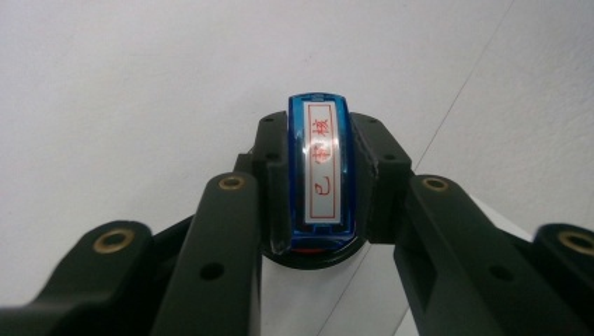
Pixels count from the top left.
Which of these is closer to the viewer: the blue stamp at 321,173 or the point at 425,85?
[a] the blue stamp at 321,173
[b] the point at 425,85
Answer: a
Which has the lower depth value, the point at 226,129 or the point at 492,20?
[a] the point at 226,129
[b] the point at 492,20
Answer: a
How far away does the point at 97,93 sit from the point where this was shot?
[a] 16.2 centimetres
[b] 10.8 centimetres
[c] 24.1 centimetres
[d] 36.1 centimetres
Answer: a
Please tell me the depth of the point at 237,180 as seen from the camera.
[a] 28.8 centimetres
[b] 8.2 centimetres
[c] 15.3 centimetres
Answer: b
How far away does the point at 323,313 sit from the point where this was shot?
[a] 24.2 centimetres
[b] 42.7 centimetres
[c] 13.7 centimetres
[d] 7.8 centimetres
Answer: c
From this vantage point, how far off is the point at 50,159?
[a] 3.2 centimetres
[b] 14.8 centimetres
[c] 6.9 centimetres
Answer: b
